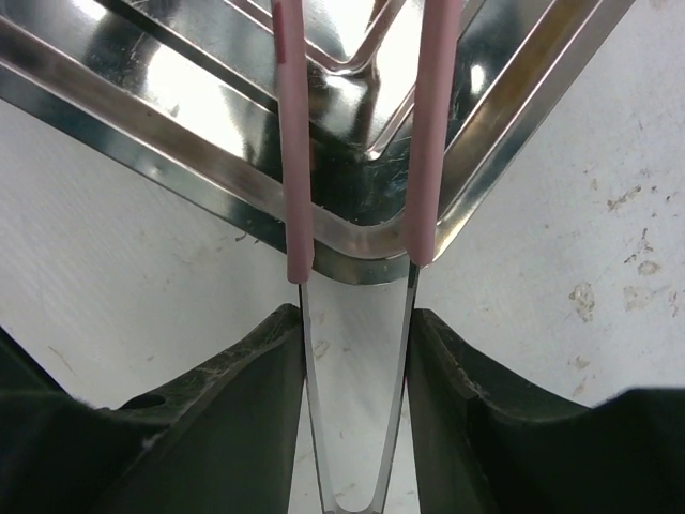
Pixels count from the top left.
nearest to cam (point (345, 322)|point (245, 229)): point (245, 229)
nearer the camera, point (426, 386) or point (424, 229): point (426, 386)
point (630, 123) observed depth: 177 millimetres
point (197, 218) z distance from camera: 183 millimetres
